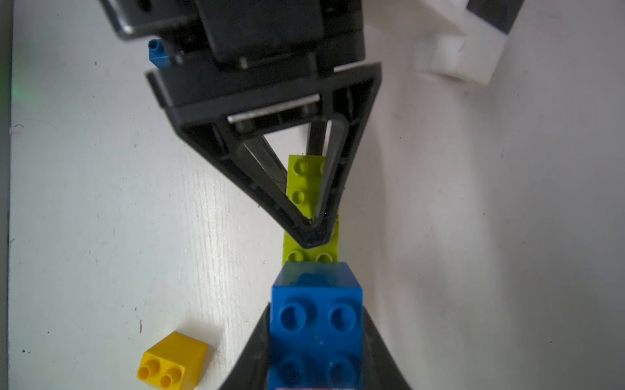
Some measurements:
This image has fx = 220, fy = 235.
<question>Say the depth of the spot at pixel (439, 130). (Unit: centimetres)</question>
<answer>About 18.7 centimetres</answer>
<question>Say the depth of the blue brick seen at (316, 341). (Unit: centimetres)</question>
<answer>About 7.1 centimetres</answer>
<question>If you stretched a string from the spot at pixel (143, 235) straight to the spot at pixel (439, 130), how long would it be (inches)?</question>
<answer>About 10.5 inches</answer>
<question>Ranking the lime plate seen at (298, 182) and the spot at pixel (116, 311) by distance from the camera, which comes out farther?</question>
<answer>The spot at pixel (116, 311)</answer>
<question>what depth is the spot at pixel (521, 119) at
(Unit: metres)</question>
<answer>About 0.186 metres</answer>
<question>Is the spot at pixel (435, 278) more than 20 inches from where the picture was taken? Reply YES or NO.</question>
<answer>NO</answer>
